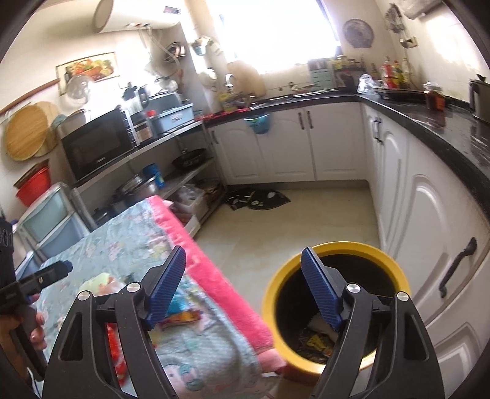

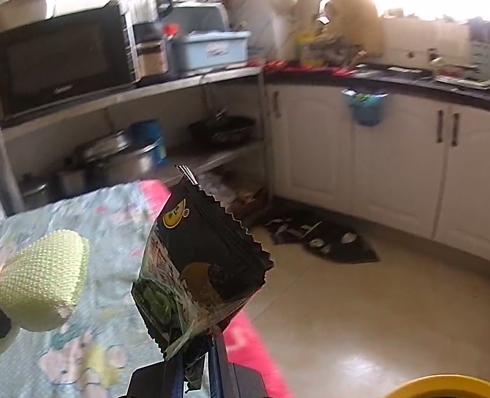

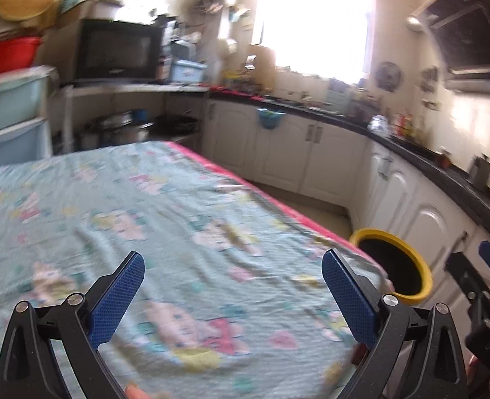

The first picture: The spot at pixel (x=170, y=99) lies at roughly 1.43 m from the camera.
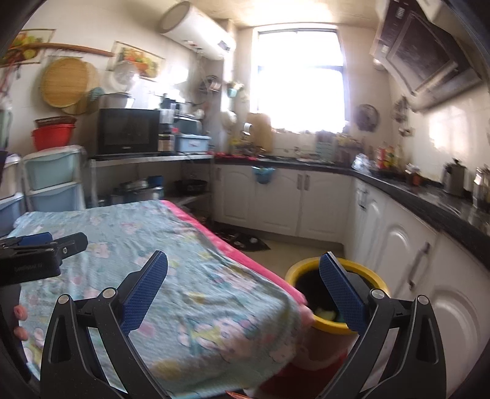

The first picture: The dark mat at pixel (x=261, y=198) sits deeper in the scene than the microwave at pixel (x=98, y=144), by 0.88 m.
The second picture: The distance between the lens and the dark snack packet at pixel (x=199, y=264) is 0.09 m.
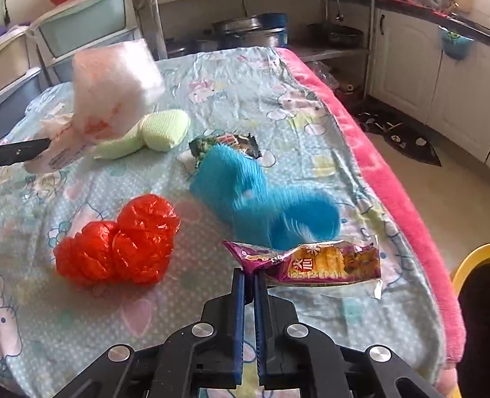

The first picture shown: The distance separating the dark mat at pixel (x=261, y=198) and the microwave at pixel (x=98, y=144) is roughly 1.29 m.
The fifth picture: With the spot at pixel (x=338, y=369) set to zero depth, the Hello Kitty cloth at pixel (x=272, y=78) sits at 0.44 m.
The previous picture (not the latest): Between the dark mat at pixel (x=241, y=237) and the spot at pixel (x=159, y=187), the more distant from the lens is the dark mat at pixel (x=241, y=237).
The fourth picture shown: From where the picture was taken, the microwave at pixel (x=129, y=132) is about 0.84 m away.
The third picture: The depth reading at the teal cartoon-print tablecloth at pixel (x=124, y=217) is 0.34 m.
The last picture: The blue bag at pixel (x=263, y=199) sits 0.18 m from the camera.
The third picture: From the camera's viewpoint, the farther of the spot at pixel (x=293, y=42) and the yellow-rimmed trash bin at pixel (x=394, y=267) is the spot at pixel (x=293, y=42).
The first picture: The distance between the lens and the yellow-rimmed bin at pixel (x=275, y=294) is 0.31 m.
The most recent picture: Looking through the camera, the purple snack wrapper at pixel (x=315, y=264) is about 0.13 m away.
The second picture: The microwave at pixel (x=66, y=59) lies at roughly 0.80 m from the camera.
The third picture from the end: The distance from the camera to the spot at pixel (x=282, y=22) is 1.65 m.
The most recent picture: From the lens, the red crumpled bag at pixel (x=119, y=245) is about 0.18 m away.
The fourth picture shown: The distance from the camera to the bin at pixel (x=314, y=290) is 0.48 m.
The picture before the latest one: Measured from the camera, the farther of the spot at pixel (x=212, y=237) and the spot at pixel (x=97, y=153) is the spot at pixel (x=97, y=153).
